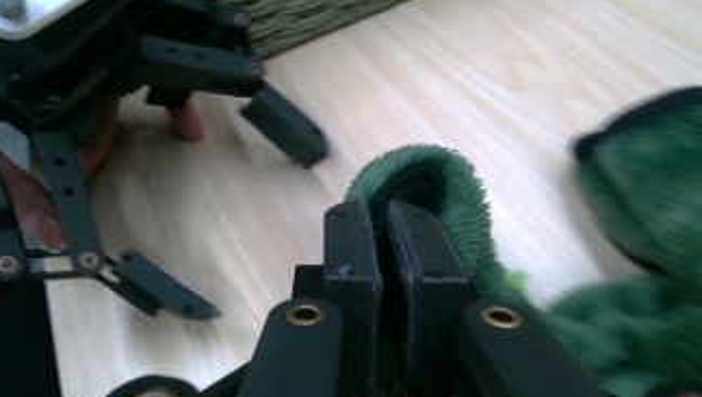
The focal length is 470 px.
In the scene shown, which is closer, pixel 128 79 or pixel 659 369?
pixel 659 369

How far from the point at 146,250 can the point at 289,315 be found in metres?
0.16

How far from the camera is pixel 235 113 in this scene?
0.818 ft

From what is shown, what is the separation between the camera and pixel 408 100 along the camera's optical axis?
0.24 meters

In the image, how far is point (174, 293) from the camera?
0.527ft

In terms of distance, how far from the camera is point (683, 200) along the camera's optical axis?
14.9cm

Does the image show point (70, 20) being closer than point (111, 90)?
Yes

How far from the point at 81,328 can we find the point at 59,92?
9.7 centimetres

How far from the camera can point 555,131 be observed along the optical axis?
0.22 meters

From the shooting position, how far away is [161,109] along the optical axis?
0.852 ft

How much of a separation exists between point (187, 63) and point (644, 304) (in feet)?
0.58

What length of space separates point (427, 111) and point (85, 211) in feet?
0.51

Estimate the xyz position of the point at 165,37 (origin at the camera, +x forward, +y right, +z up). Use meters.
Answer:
(0.193, -0.077, 0.067)

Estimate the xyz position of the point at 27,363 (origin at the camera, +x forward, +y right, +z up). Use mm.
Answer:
(237, -170, -87)

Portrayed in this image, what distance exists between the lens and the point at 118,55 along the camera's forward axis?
16.6 centimetres

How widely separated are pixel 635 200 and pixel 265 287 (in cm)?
13.8

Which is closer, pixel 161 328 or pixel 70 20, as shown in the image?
pixel 70 20

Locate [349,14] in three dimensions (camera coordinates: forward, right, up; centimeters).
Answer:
(27.1, -0.1, 10.6)

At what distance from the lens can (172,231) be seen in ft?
0.69

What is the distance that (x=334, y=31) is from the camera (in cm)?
27.8

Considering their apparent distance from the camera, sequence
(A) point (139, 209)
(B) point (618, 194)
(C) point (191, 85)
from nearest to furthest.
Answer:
(B) point (618, 194), (C) point (191, 85), (A) point (139, 209)

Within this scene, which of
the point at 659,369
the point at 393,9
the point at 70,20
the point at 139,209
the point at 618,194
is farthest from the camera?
the point at 393,9

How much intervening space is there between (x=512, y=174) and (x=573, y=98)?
0.05m
